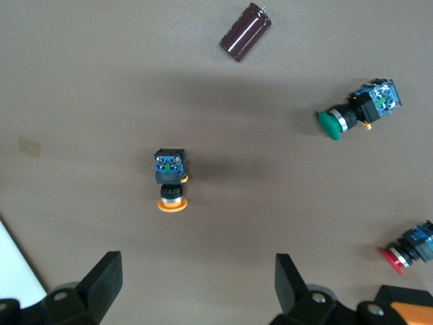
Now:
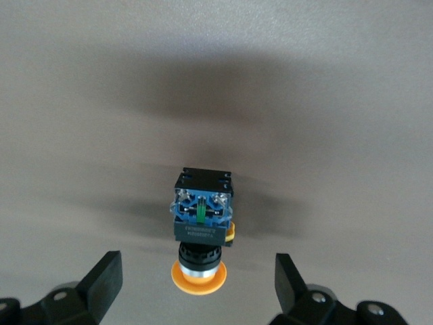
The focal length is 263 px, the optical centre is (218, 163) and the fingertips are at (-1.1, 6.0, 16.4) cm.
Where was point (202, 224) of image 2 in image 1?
[168, 173]
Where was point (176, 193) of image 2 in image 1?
[155, 159]
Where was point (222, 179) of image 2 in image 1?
[178, 152]
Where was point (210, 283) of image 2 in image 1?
[178, 206]
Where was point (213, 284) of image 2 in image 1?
[180, 206]
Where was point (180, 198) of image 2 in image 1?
[157, 161]
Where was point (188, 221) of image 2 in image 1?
[162, 172]
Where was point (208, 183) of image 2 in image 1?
[170, 153]
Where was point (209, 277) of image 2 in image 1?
[177, 203]
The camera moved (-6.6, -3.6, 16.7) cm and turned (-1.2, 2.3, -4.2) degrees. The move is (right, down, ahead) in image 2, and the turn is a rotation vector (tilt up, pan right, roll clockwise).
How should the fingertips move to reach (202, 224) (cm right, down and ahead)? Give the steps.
Match in image 1: (168, 173)
Lens distortion: small
Without the rotation = (168, 173) rotated by (1.2, -2.3, 4.2) degrees = (157, 163)
Shift in y = 163 - 224 = -61 px
Pixels from centre = 163 - 163 = 0 px
Depth = (focal length * move down - pixels from centre * move ahead) / shift = (263 * (-3.6) - 0 * 16.7) / (-61) = (-946.8 - 0) / (-61) = -946.8 / (-61) = 15.5 cm
Right of the camera = (x - centre x) * depth / focal length = (202 - 218) * 15.5 / 263 = -0.9 cm
Down from the camera = (y - centre y) * depth / focal length = (224 - 163) * 15.5 / 263 = 3.6 cm
Offset = (right, down, depth) - fingertips = (-0.9, 3.6, 15.5) - (-1.1, 6.0, 16.4) = (0.2, -2.4, -0.9) cm
Between the fingers? no
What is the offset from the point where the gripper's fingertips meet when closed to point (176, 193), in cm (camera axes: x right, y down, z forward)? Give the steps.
Match in image 1: (155, 159)
Lens distortion: small
Without the rotation = (155, 159) rotated by (1.2, -2.3, 4.2) degrees = (144, 148)
Shift in y = 148 - 193 = -45 px
Pixels from centre = 148 - 163 = -15 px
Depth = (focal length * move down - pixels from centre * move ahead) / shift = (263 * (-3.6) - (-15) * 16.7) / (-45) = (-946.8 - (-250.5)) / (-45) = -696.3 / (-45) = 15.5 cm
Right of the camera = (x - centre x) * depth / focal length = (176 - 218) * 15.5 / 263 = -2.5 cm
Down from the camera = (y - centre y) * depth / focal length = (193 - 163) * 15.5 / 263 = 1.8 cm
Offset = (right, down, depth) - fingertips = (-2.5, 1.8, 15.5) - (-1.1, 6.0, 16.4) = (-1.4, -4.2, -0.9) cm
Between the fingers? no
